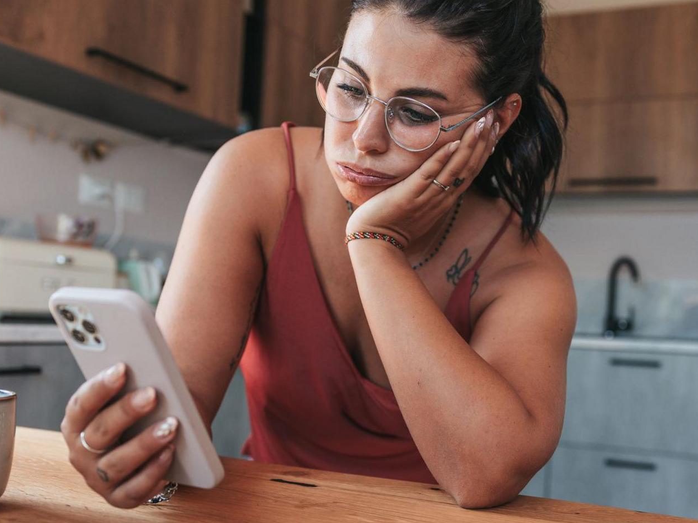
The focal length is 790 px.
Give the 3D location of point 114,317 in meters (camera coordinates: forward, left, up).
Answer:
(0.55, 0.16, -0.04)

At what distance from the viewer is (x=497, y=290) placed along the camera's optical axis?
1091 mm

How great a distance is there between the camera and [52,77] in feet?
7.82

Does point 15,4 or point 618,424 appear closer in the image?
point 15,4

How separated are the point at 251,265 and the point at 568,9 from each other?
11.7 feet

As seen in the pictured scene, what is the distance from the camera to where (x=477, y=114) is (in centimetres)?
102

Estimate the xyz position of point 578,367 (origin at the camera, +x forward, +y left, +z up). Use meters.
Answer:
(3.20, -0.94, -0.43)

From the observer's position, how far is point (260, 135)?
1174 mm

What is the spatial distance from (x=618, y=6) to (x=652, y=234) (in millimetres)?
1165

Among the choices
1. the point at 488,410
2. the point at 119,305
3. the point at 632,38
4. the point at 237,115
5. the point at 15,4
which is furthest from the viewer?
the point at 632,38

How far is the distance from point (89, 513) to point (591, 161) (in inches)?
136

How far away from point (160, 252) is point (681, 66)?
2457 mm

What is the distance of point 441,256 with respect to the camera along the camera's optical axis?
1.20m

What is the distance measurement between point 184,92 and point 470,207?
1.83 metres

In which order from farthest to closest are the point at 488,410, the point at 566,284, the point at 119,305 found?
the point at 566,284, the point at 488,410, the point at 119,305

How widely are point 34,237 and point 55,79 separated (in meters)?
0.57

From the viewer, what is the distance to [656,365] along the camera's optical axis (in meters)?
3.08

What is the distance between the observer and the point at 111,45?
244 cm

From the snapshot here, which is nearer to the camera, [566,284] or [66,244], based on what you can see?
[566,284]

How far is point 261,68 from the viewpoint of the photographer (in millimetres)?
3292

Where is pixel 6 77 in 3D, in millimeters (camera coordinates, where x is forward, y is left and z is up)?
(2393, 1033, 555)

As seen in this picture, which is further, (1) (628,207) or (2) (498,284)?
(1) (628,207)

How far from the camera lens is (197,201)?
1.07 metres
